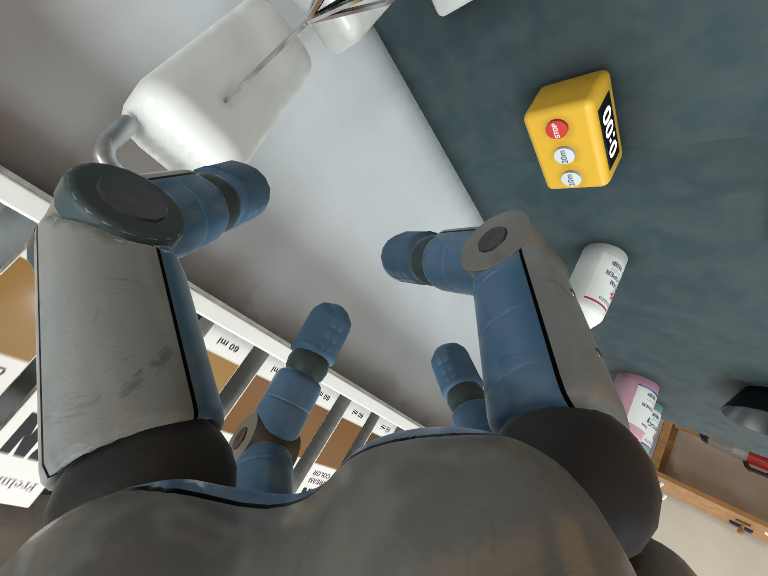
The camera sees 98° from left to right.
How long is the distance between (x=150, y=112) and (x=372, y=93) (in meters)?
0.34

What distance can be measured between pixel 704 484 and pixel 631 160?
3179 mm

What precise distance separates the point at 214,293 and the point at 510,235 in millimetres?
351

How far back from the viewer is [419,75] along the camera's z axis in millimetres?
450

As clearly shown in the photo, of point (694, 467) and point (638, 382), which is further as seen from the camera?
point (694, 467)

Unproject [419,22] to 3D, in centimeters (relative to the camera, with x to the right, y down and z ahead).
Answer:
(4.2, -31.1, 39.0)

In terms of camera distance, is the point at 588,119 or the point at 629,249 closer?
the point at 588,119

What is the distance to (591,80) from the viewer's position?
326 mm

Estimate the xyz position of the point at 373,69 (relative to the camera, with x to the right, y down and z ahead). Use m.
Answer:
(-0.014, -0.288, 0.438)

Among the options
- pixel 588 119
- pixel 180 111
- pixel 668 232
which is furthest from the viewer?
pixel 668 232

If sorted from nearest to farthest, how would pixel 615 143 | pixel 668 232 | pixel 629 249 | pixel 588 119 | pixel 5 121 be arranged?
pixel 5 121 → pixel 588 119 → pixel 615 143 → pixel 668 232 → pixel 629 249

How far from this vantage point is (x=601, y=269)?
1.649 feet

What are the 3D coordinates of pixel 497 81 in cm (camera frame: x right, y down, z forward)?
(13.6, -24.8, 39.9)

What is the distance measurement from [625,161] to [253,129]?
0.42 m

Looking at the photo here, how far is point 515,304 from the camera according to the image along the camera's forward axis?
0.07 m

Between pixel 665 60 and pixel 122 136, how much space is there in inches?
16.81

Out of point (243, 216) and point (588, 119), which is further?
point (588, 119)

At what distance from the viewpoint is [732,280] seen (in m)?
0.46

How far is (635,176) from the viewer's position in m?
0.41

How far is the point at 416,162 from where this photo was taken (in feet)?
1.69

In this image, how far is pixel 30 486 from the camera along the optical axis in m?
0.22

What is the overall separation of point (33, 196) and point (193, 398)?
0.748 ft

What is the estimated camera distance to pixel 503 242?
8.4 cm
